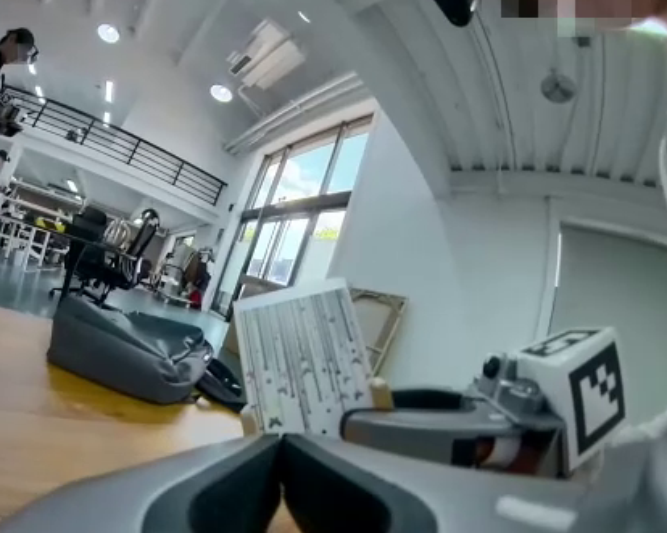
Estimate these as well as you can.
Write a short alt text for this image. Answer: A gripper's-eye view across a wooden table toward a patterned white panel, with a bright, high-ceilinged workspace behind it.
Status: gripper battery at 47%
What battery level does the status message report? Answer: The gripper battery is reported at 47%.
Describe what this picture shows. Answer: A wide-angle view from a gripper shows a grey pouch and a white patterned panel at a wooden table, another gripper-like device with a black-and-white marker on the right, and a large room with tall windows and a railed upper level.
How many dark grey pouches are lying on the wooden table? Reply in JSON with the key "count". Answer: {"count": 1}
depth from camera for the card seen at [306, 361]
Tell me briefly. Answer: It's 0.15 m away.
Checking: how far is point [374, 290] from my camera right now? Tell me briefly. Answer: About 2.61 m.
